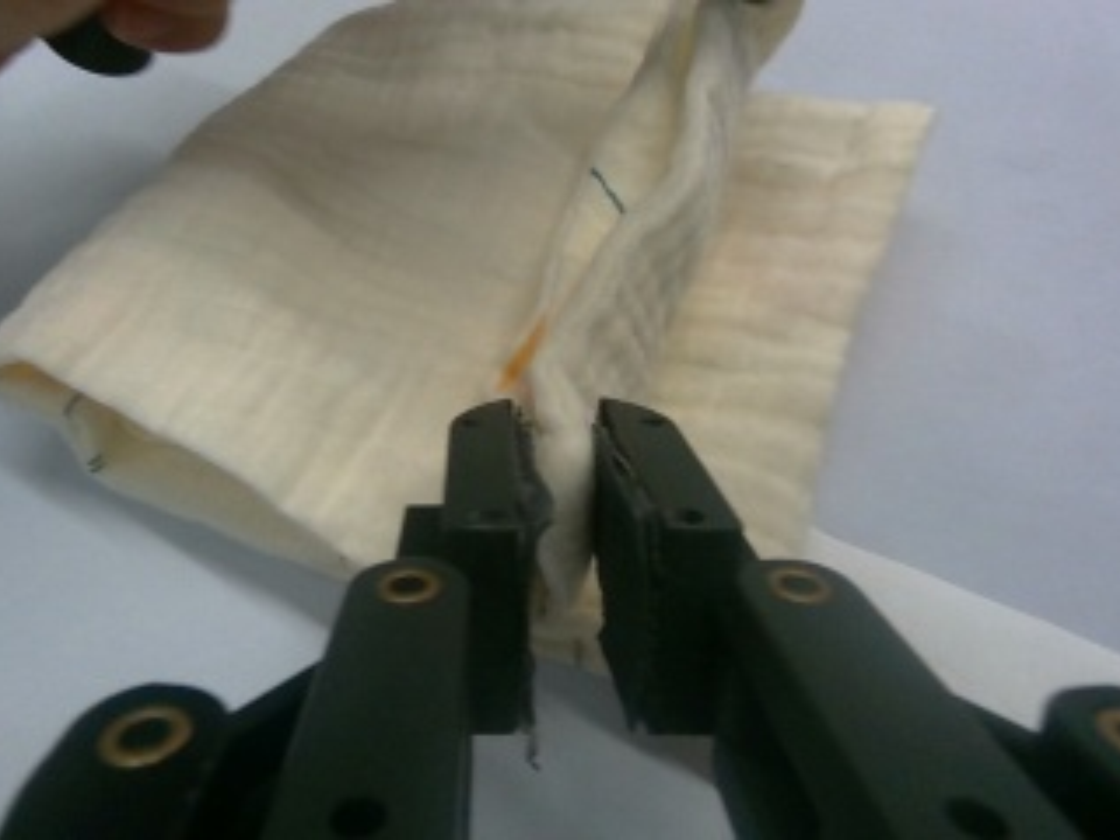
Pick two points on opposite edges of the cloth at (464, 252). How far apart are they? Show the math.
True size ≈ 14.6 cm
Opposite edges: (180, 150), (836, 386)
Size in the image = √((836 − 180)² + (386 − 150)²) = 697 px
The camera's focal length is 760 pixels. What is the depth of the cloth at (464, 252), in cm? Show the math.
Depth = focal length × true size ÷ size in the image = 760 × 14.6 ÷ 697 = 15.9 cm
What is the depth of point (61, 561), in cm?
14.7
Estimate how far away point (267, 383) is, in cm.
13.2
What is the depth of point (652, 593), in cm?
7.4
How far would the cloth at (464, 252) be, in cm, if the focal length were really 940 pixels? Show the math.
Depth = focal length × true size ÷ size in the image = 940 × 14.6 ÷ 697 = 19.7 cm
